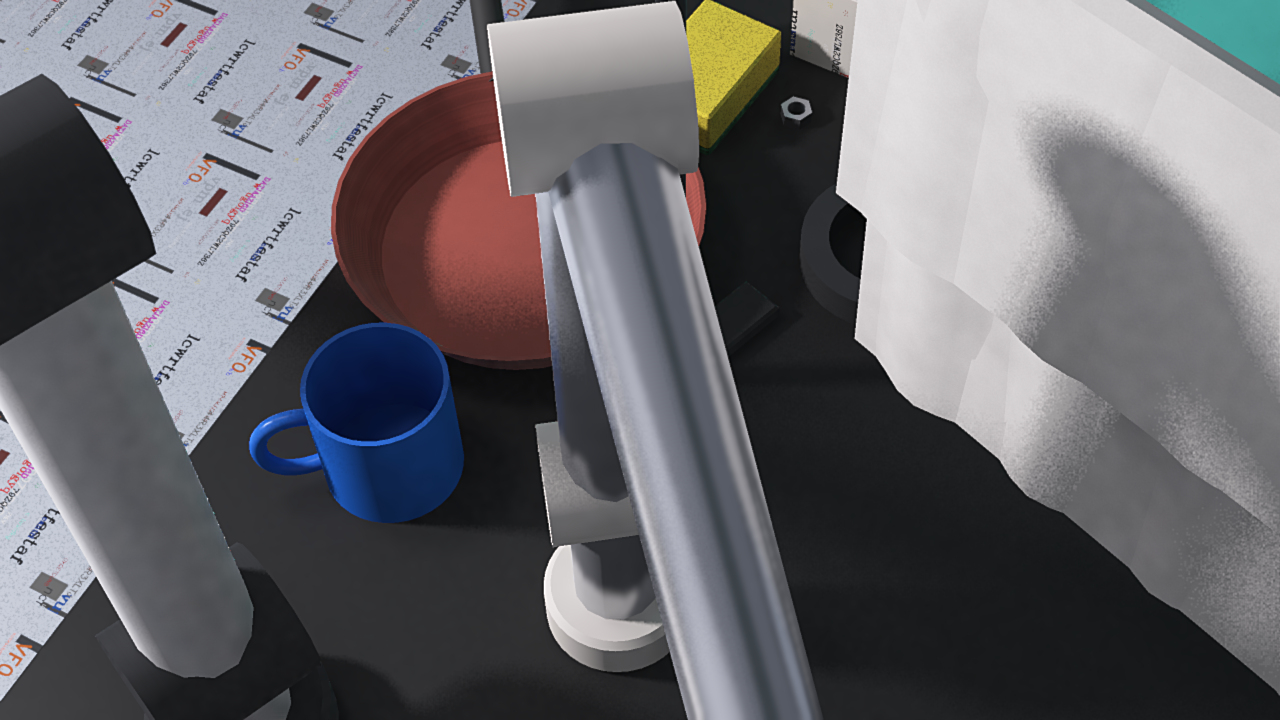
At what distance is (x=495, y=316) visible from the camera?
116.5cm

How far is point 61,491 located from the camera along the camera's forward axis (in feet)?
2.463

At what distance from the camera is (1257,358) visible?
68.7cm

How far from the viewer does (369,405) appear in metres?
1.122

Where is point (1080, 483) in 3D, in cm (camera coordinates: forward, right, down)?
(88.8, 21.5, 6.0)

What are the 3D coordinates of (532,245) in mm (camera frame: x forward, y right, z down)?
(1197, -71, -75)

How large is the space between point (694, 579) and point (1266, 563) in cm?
30.7

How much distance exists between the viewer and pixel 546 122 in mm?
633

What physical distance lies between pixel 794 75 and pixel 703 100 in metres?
0.097

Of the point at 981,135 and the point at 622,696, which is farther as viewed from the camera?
the point at 622,696

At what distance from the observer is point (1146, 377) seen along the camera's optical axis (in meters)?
0.747

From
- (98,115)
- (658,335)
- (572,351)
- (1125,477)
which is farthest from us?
(98,115)

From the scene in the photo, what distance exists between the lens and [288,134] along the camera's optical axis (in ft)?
6.923

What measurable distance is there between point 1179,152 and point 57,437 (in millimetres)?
439

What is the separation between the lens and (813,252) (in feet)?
3.819

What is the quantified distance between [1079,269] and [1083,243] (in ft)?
0.049

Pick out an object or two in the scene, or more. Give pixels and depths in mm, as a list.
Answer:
- nut (796,107): 1261 mm

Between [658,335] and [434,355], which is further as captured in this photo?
[434,355]
